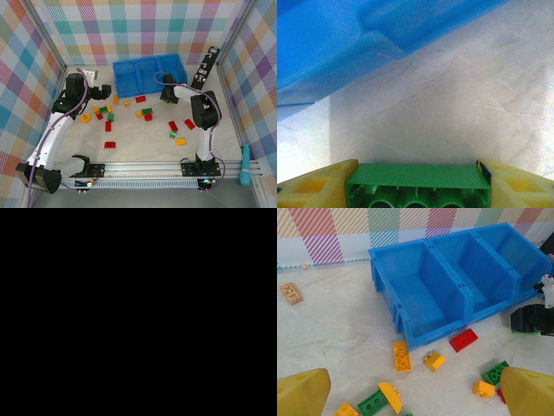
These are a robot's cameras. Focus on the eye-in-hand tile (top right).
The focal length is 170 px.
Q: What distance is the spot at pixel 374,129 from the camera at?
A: 9.7 cm
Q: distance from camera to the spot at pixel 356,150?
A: 9.9 cm
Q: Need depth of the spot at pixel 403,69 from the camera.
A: 9.3 cm
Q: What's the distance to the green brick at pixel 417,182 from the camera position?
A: 7.4 cm
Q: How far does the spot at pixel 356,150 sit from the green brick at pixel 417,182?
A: 4.4 cm
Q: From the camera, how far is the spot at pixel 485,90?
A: 9.0 cm
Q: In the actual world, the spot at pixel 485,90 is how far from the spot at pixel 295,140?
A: 11.4 cm
